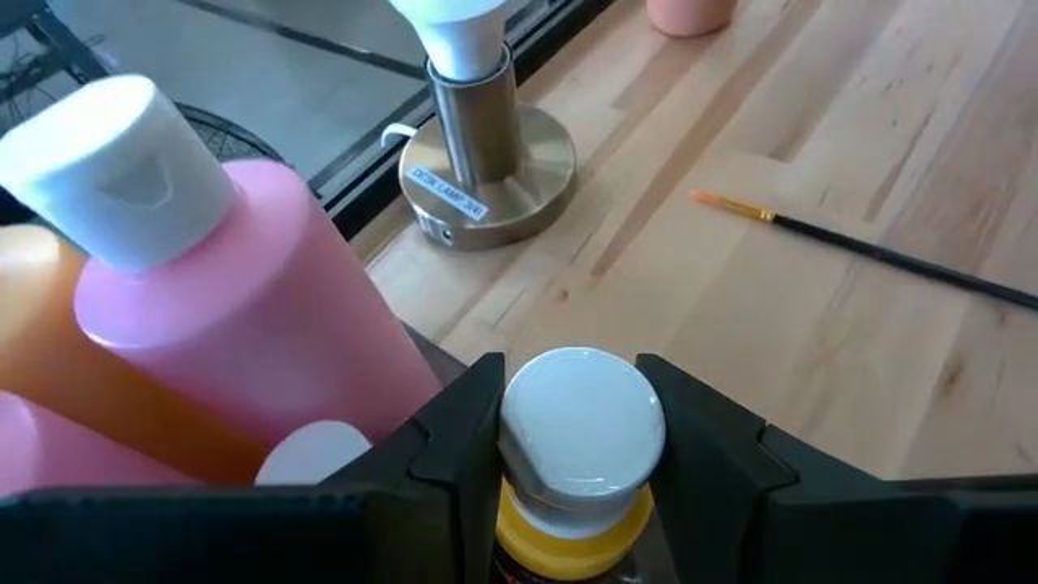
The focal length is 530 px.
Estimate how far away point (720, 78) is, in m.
0.327
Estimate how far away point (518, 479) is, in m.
0.084
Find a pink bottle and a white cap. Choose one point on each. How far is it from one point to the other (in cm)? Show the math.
Pink bottle: pixel (229, 299), depth ≈ 9.1 cm
White cap: pixel (109, 167), depth ≈ 7.8 cm
Difference across the image ≈ 2.3 cm
Depth difference = 9.1 - 7.8 = 1.3 cm
Straight-line distance = √(difference across the image² + depth difference²) = √(2.3² + 1.3²) = 2.6 cm
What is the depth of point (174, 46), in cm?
283.2
